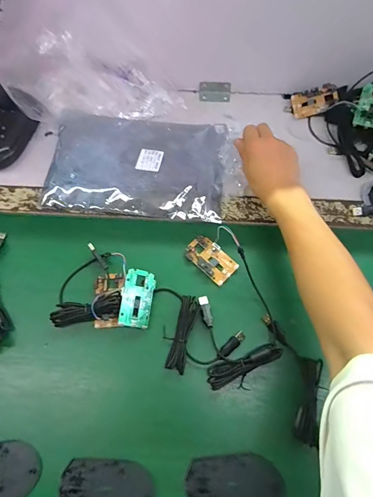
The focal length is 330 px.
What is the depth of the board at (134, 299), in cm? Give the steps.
Edges: (141, 269), (130, 327)
Real span ≈ 8.1 cm
Apparent span = √((141 − 130)² + (327 − 269)²) = 59 px
Depth = focal length × real span / apparent span = 330 × 8.1 / 59 = 45.3 cm
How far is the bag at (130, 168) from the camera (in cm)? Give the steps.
Edges: (50, 163), (244, 179)
Real span ≈ 32.8 cm
Apparent span = √((244 − 50)² + (179 − 163)²) = 195 px
Depth = focal length × real span / apparent span = 330 × 32.8 / 195 = 55.5 cm
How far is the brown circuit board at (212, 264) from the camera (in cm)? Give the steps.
Edges: (191, 241), (230, 276)
Real span ≈ 7.9 cm
Apparent span = √((230 − 191)² + (276 − 241)²) = 52 px
Depth = focal length × real span / apparent span = 330 × 7.9 / 52 = 50.1 cm
